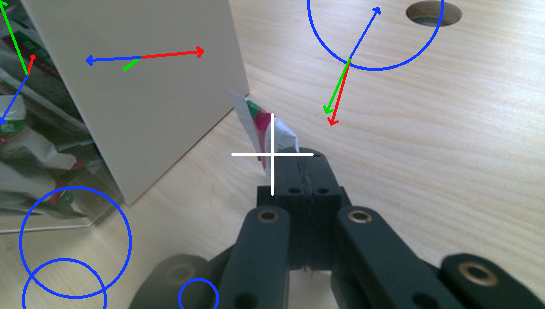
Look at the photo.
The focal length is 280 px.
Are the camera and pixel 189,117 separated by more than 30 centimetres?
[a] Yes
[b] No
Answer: [b]
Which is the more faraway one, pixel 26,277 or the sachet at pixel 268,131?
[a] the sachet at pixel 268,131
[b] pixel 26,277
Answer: [b]
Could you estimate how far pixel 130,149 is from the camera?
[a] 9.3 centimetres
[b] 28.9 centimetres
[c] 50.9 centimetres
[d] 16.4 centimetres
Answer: [d]
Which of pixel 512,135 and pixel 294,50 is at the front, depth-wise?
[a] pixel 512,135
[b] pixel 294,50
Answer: [a]
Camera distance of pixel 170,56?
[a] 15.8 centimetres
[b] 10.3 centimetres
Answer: [a]
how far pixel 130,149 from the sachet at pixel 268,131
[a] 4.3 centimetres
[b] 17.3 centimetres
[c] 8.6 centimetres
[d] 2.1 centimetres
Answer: [c]
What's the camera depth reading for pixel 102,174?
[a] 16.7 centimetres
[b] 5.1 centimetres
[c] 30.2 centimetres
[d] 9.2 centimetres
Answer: [a]
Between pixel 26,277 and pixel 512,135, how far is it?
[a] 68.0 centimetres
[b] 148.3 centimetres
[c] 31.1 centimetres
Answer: [c]
